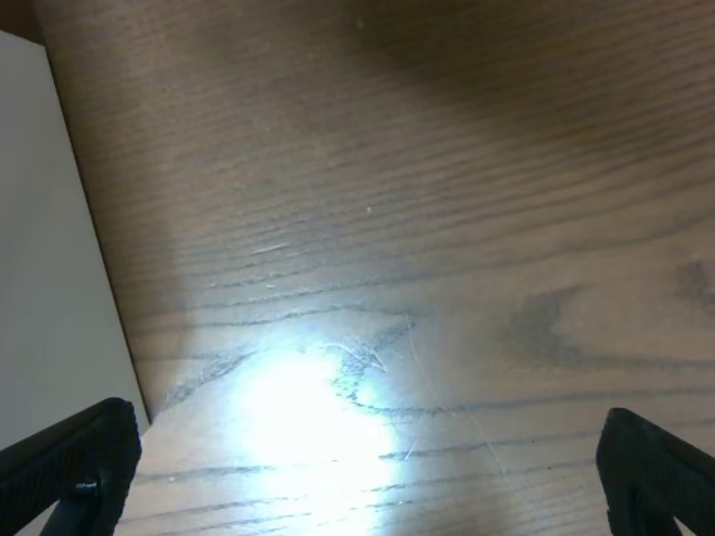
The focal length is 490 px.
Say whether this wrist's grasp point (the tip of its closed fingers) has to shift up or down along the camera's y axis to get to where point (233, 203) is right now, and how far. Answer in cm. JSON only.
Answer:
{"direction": "up", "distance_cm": 6.4}

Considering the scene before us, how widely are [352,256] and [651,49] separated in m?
0.156

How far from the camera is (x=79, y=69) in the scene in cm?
21.3

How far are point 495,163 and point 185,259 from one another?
0.490ft

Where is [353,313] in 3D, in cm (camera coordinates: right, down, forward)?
(-0.2, 2.2, 23.0)

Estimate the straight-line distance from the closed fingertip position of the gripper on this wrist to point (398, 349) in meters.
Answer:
0.139

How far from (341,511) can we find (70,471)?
0.667 feet

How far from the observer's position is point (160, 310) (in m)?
0.234

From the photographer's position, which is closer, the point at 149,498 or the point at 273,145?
the point at 273,145

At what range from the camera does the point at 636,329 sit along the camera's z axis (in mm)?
226

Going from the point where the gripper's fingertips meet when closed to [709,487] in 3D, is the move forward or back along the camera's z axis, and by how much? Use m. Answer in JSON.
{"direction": "back", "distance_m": 0.030}

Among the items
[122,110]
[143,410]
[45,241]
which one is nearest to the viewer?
[45,241]

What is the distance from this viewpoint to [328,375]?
237mm

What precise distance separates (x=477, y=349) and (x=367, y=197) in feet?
0.293

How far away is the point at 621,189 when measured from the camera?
0.702ft

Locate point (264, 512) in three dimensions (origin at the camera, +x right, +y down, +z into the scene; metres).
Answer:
(-0.049, 0.129, 0.254)

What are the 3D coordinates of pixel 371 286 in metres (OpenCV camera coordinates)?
(0.007, 0.009, 0.227)

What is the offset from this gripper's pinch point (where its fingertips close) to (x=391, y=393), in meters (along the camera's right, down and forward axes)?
(0.016, 0.027, 0.143)

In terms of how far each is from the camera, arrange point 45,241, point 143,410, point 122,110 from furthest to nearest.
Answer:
1. point 143,410
2. point 122,110
3. point 45,241

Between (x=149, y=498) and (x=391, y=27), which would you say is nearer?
(x=391, y=27)

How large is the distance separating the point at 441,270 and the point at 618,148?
9.4 cm

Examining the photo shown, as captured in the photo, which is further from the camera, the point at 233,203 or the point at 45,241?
the point at 233,203

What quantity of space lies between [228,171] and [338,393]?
11.8 cm

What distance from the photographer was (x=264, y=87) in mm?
212

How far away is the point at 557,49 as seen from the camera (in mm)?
204

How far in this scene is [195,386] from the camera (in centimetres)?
24.1

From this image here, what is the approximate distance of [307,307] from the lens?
230mm
